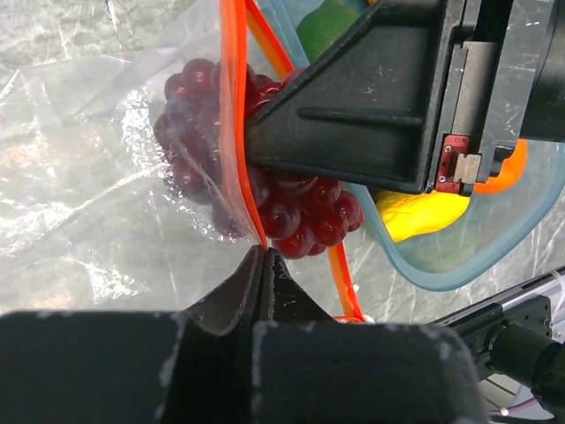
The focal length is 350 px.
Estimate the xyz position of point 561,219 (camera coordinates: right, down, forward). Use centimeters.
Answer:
(39.2, 0.7, 47.7)

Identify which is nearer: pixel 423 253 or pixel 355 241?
pixel 355 241

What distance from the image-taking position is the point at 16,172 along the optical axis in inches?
9.51

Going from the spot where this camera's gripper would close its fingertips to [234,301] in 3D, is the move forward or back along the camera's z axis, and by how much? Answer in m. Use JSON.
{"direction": "back", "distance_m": 0.062}

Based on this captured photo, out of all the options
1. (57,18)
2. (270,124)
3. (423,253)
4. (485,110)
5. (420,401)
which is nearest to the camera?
(420,401)

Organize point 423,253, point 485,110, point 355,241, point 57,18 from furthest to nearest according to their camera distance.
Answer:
1. point 423,253
2. point 355,241
3. point 57,18
4. point 485,110

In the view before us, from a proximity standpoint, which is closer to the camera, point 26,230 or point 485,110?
point 485,110

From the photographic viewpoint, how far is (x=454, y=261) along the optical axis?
0.406 m

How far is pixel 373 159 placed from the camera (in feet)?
0.431

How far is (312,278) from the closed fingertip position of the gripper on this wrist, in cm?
19.8

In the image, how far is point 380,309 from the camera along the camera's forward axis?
0.372m

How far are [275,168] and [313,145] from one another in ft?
0.063

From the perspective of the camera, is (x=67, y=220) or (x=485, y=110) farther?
(x=67, y=220)

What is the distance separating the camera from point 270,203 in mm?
158

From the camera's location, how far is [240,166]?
0.140 m

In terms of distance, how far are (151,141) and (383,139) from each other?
20.3 cm

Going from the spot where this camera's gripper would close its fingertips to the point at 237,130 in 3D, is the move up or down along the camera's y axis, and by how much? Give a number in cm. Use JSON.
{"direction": "up", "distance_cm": 5.1}

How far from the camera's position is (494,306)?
43.6cm

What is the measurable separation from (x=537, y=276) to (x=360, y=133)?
48.2 centimetres

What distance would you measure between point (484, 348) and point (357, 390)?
19.46 inches

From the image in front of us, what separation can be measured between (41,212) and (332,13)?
26.3 cm

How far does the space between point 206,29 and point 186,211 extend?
14.9 centimetres

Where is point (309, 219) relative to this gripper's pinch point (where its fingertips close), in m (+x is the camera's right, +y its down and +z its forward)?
(0.020, -0.015, 0.020)

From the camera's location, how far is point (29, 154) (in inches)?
9.58

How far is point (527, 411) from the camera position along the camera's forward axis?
0.450 m

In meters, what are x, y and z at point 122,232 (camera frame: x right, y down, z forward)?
(-0.125, 0.015, 0.271)

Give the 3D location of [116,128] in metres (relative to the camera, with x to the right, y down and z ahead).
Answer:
(-0.125, -0.065, 0.262)
